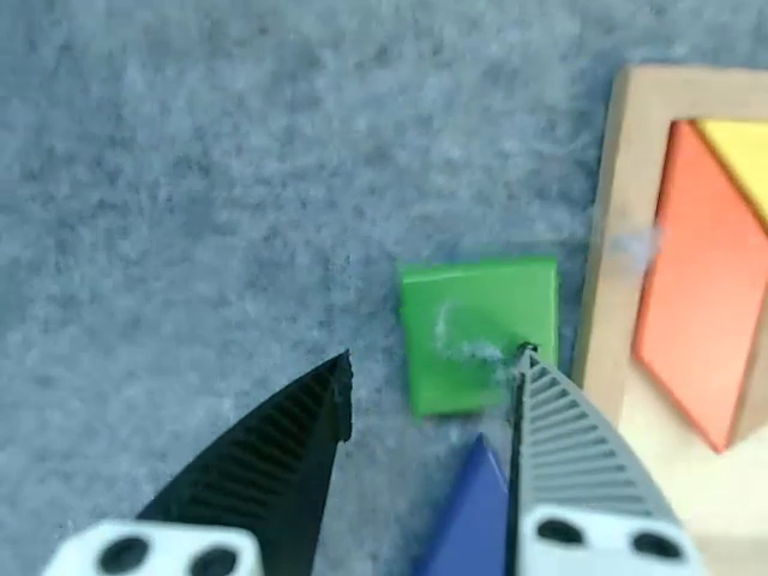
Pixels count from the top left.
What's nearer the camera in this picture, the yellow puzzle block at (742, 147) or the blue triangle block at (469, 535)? I'd say the yellow puzzle block.
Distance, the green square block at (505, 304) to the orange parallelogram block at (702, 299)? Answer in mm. It comes to 41 millimeters.
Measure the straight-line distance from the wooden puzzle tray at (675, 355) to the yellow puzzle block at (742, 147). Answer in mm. My estimate is 45 millimeters.
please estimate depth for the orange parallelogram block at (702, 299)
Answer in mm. Looks like 116 millimeters.
